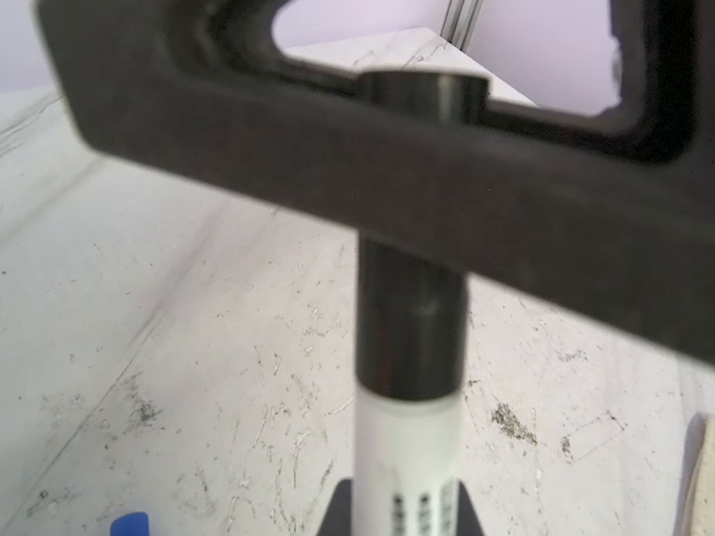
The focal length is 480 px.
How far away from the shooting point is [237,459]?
231 millimetres

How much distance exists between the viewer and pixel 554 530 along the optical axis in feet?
0.761

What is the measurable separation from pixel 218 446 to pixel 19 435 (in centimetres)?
8.0

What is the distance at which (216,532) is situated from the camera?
212mm

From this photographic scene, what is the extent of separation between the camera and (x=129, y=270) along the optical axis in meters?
0.285

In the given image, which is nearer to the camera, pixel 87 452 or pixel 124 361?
pixel 87 452

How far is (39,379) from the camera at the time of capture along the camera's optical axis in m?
0.240

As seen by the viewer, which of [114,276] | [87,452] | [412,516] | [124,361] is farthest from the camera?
[114,276]

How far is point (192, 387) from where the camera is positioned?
0.818 feet

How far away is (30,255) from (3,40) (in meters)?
0.163

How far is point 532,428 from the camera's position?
26.4cm

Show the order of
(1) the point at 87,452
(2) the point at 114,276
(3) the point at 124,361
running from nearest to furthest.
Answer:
(1) the point at 87,452 < (3) the point at 124,361 < (2) the point at 114,276

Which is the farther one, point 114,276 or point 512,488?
point 114,276

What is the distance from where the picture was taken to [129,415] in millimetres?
236

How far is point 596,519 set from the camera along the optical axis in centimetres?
23.8

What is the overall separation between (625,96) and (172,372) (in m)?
0.246

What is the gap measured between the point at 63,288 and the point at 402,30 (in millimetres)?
459

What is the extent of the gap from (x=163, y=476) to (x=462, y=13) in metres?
0.605

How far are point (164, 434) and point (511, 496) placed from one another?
0.165m

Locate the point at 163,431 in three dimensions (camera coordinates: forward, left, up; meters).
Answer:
(0.234, 0.085, -0.068)

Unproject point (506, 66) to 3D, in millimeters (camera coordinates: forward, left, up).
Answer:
(608, -197, 248)

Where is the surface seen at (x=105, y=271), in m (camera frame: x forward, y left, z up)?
(0.282, 0.136, -0.001)
